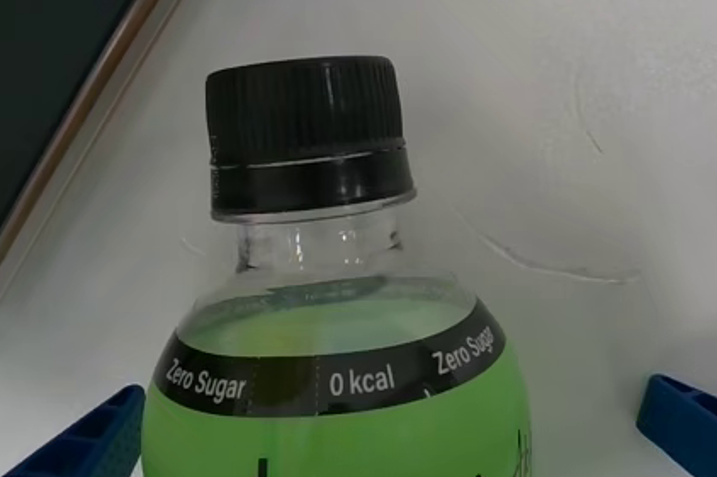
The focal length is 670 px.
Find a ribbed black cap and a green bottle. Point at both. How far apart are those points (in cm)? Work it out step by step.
Ribbed black cap: pixel (306, 116), depth ≈ 9.3 cm
Green bottle: pixel (352, 457), depth ≈ 8.2 cm
Offset in the image plane ≈ 4.4 cm
Depth offset = 9.3 - 8.2 = 1.1 cm
Straight-line distance = √(offset in the image plane² + depth offset²) = √(4.4² + 1.1²) = 4.5 cm
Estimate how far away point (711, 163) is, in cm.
12.8
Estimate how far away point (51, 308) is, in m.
0.155
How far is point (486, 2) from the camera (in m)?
0.130
